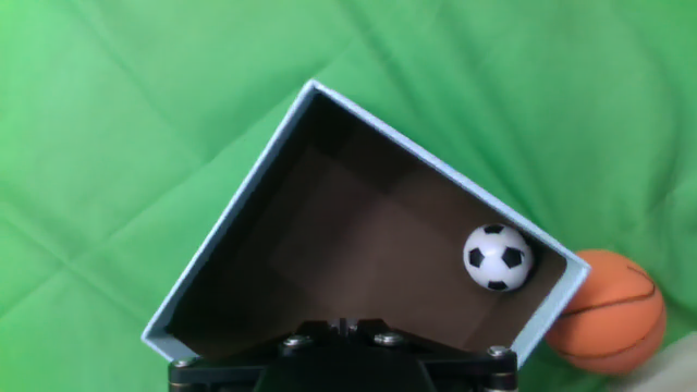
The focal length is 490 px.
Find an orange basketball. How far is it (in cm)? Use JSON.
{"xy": [606, 332], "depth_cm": 22.5}
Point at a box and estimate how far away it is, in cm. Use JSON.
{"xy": [352, 216], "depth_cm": 28.8}
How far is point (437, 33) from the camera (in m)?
0.282
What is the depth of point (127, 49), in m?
0.303
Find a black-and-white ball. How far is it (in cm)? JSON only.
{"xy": [497, 254], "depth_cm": 24.8}
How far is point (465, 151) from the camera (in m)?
0.283
